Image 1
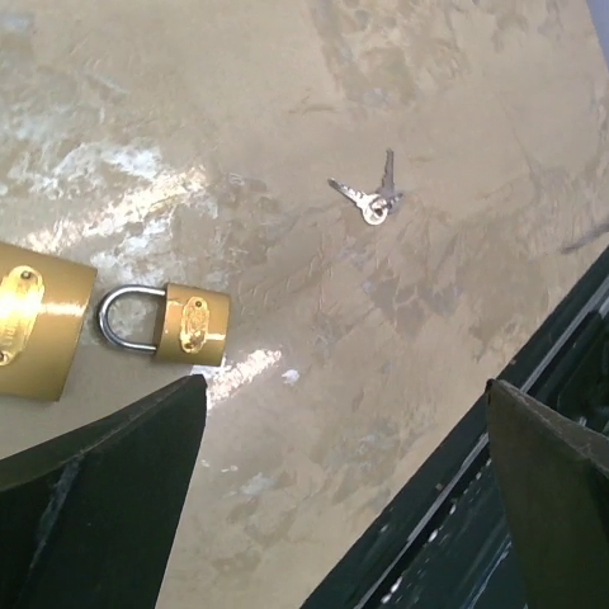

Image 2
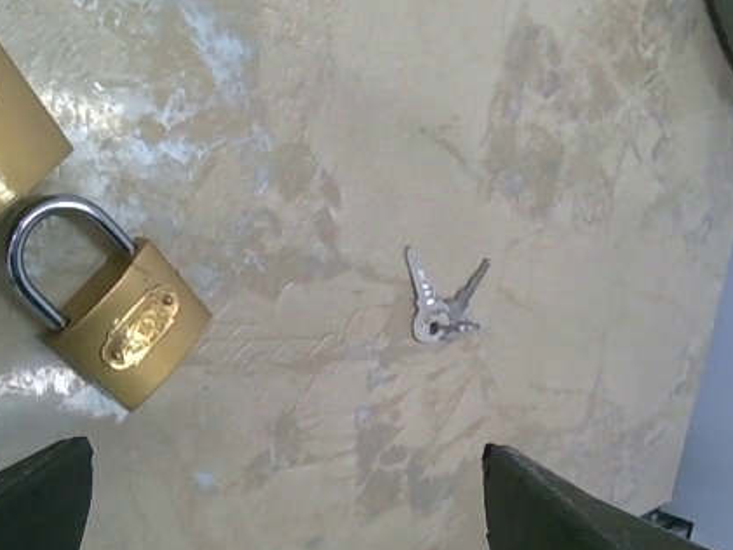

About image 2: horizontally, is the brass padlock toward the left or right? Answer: Left.
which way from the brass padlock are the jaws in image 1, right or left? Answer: Right.
